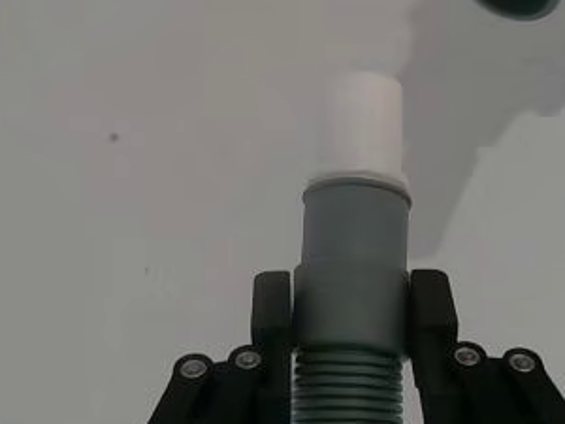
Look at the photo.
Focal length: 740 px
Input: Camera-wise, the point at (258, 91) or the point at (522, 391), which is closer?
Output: point at (522, 391)
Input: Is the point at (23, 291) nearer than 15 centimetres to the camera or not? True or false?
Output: false
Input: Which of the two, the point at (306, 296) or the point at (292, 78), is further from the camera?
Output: point at (292, 78)
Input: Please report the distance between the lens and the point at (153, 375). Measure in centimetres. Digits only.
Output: 31.2
